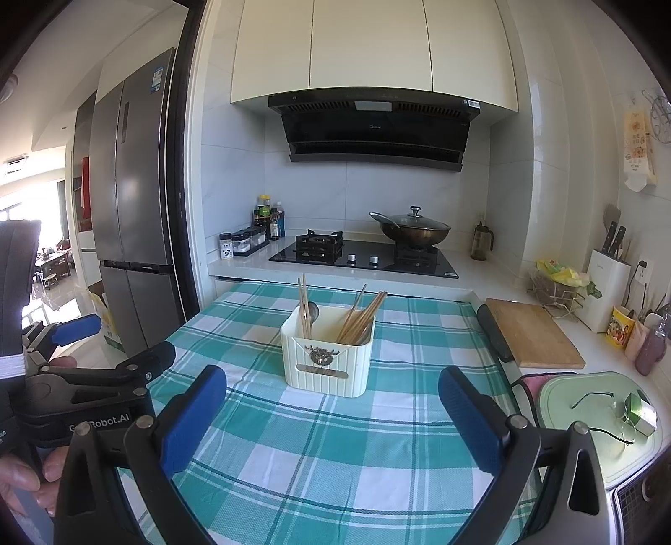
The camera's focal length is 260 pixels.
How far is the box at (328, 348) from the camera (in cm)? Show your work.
Real size ≈ 15.5 cm
Edge pixels: (281, 342), (370, 355)
Size in the image = √((370 - 281)² + (355 - 342)²) = 90 px
Depth = focal length × real size / size in the image = 260 × 15.5 / 90 = 44.8 cm
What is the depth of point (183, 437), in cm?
7.2
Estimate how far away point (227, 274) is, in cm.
98.1
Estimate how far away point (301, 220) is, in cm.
141.6
